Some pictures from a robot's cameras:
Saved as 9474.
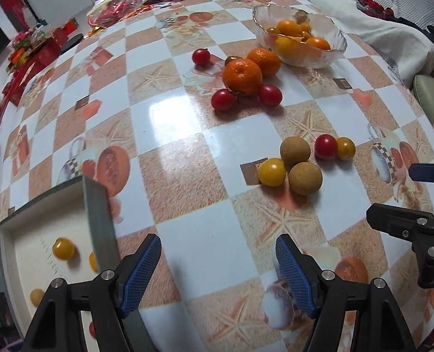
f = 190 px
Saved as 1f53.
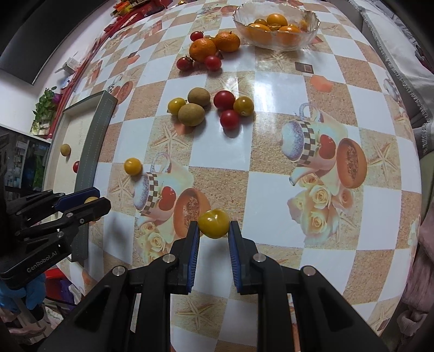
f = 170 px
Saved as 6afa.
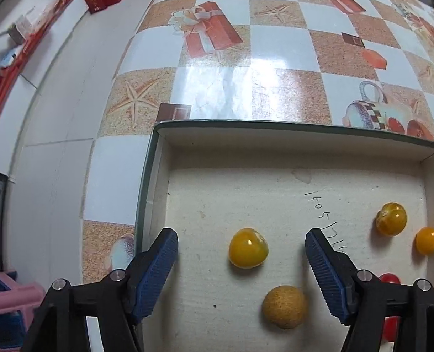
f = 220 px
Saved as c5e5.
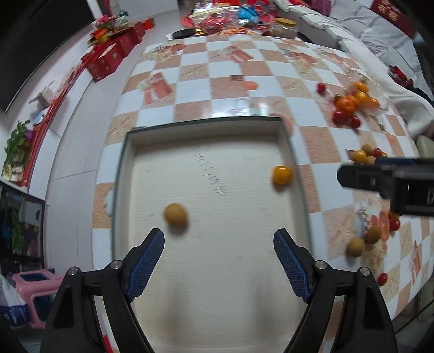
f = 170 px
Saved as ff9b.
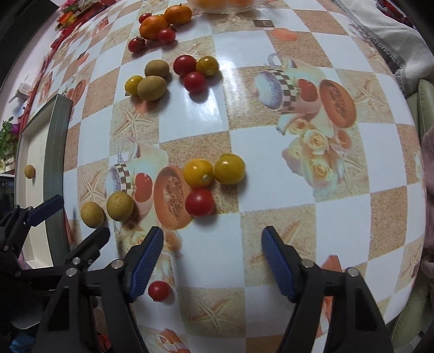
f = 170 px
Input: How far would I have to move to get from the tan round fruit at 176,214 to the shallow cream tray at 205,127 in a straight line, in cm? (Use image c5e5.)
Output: 11.2 cm
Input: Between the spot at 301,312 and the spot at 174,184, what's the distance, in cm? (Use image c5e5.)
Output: 22.7 cm
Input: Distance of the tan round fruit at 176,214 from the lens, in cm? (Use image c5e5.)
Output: 16.5 cm
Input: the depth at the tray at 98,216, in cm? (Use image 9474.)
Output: 12.8 cm
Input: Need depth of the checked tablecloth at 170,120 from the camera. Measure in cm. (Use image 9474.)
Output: 17.6 cm
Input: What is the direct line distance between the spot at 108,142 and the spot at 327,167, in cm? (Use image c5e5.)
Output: 34.1 cm
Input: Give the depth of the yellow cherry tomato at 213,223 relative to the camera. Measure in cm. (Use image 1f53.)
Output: 10.9 cm
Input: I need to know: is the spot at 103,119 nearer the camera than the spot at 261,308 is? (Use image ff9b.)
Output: No
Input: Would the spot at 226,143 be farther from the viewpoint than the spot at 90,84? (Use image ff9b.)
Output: No
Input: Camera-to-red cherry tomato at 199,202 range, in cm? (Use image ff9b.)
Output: 11.8 cm
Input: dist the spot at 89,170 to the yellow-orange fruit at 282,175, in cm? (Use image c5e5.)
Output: 114.6 cm
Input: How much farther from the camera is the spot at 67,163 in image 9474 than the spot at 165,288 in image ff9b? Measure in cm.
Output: 4.9 cm
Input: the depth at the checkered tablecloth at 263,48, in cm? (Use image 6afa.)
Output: 17.2 cm
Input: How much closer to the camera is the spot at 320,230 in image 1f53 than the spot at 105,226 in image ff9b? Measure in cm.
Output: 2.1 cm
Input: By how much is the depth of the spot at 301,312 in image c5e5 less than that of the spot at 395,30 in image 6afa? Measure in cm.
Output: 2.8 cm
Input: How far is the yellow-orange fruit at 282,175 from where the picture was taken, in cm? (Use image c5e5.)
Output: 17.9 cm
